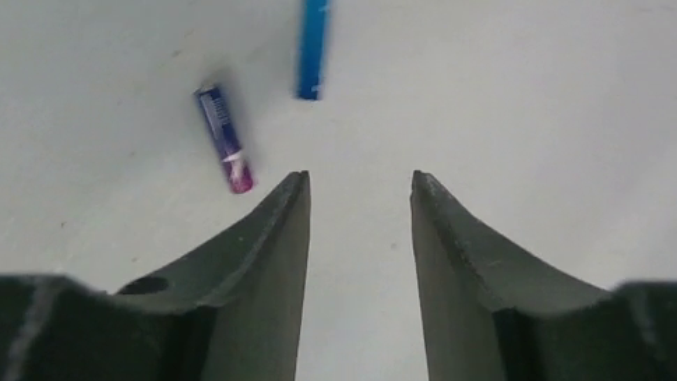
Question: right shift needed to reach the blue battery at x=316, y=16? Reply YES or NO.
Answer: NO

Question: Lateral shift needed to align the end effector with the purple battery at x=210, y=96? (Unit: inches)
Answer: Left 2.2 inches

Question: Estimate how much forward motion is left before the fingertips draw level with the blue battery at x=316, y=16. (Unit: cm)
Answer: 8.4 centimeters

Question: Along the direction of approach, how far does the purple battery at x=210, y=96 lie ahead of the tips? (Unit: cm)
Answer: 5.7 centimeters

